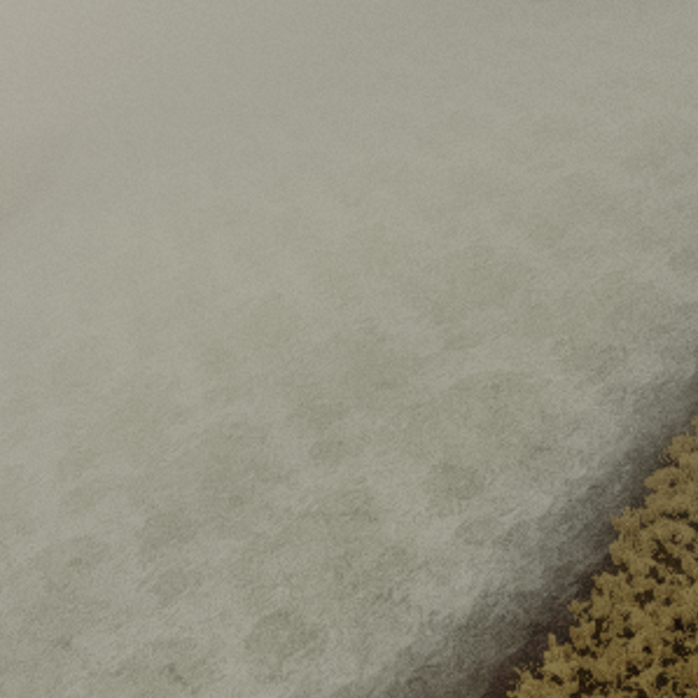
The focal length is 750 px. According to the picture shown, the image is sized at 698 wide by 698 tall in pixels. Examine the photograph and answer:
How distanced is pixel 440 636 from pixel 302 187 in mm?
26093

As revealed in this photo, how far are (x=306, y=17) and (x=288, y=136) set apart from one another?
30.5 metres

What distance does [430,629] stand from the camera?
43.5 feet

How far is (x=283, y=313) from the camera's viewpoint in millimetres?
25753

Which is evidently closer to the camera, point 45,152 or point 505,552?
point 505,552

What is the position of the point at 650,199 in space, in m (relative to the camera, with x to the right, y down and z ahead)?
(9.82, -4.69, 24.81)

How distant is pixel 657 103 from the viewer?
3149cm

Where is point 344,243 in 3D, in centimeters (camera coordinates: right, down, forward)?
(-11, -379, 2918)

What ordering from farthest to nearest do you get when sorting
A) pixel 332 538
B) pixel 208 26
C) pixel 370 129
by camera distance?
pixel 208 26 > pixel 370 129 > pixel 332 538

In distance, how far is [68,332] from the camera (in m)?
29.3

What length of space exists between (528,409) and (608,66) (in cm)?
2525

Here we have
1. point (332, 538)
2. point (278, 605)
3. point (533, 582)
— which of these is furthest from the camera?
point (332, 538)

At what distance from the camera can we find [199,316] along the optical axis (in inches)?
1079

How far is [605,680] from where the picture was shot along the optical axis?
1129 centimetres

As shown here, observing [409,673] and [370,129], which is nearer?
[409,673]

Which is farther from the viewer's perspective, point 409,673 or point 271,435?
point 271,435

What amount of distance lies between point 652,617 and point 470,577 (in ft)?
11.3

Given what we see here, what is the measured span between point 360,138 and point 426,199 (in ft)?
32.7

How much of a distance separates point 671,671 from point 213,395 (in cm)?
1528

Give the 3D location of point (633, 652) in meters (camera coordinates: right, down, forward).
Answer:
(4.58, 4.87, 11.25)
